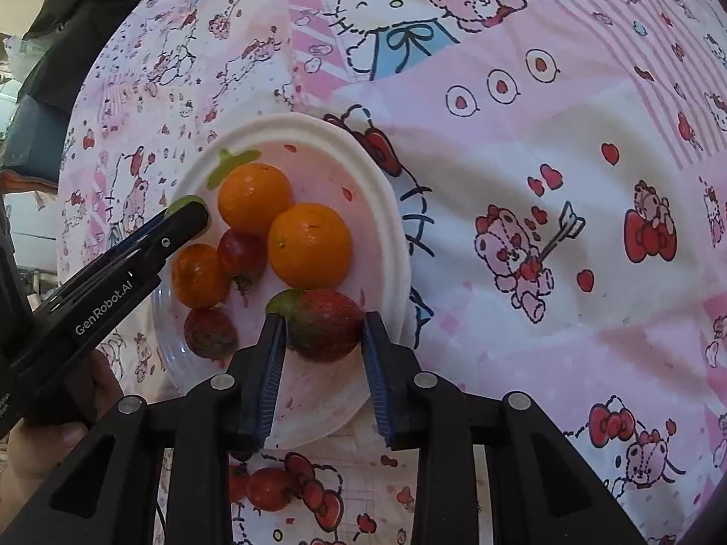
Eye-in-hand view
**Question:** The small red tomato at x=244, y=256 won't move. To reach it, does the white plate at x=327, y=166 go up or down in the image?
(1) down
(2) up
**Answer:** (1) down

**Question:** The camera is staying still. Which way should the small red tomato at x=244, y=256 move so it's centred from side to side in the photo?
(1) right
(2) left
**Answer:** (1) right

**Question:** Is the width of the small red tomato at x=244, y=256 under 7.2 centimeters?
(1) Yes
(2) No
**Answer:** (1) Yes

